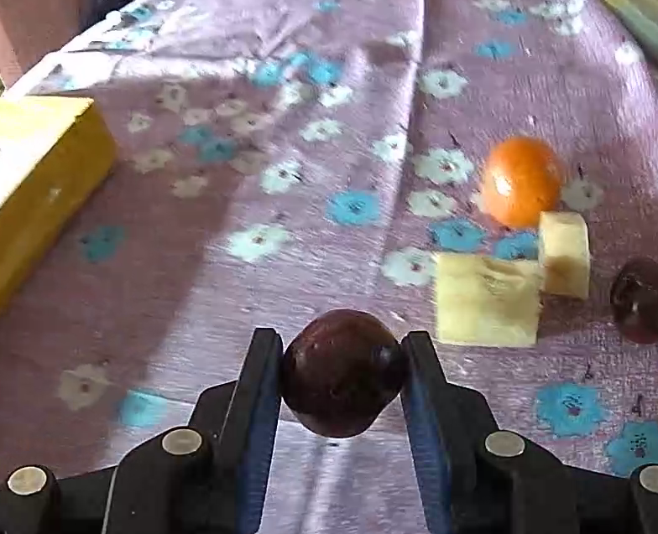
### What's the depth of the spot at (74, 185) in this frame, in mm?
257 mm

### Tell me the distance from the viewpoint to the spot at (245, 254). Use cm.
21.8 cm

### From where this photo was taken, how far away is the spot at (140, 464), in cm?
7.4 cm

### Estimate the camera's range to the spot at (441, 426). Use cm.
8.6 cm

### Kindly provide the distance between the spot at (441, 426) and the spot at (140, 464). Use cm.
5.1 cm

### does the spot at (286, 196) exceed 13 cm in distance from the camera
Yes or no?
yes

